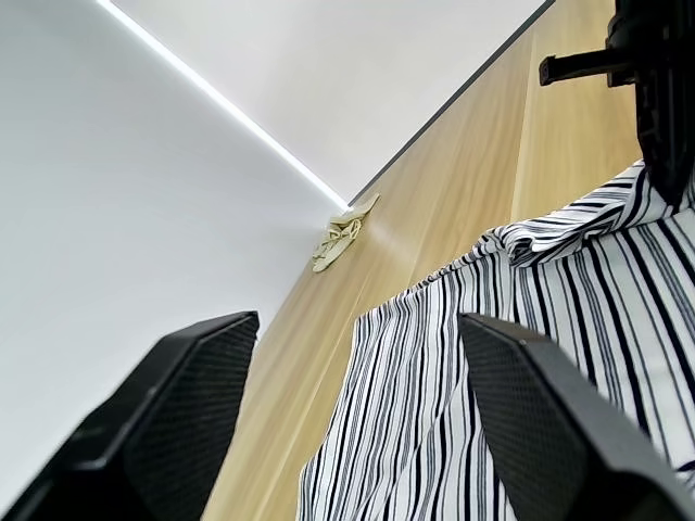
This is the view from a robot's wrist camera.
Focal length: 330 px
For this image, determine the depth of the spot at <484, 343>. About 8.4 cm
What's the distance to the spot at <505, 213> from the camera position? About 32.9 cm
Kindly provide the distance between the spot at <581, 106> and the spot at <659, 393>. About 31.3 cm
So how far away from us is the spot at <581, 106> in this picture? About 33.0 cm
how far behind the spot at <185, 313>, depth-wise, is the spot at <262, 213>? About 19.9 cm
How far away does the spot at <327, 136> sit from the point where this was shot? About 98.2 cm
